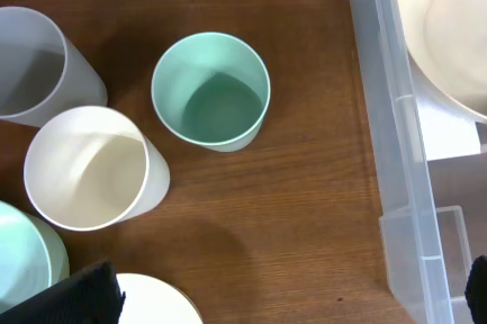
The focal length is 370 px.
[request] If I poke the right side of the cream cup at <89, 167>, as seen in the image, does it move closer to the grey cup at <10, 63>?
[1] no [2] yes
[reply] [2]
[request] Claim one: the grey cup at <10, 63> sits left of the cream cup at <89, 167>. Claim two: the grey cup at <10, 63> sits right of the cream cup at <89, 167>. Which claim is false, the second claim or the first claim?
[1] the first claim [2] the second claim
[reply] [2]
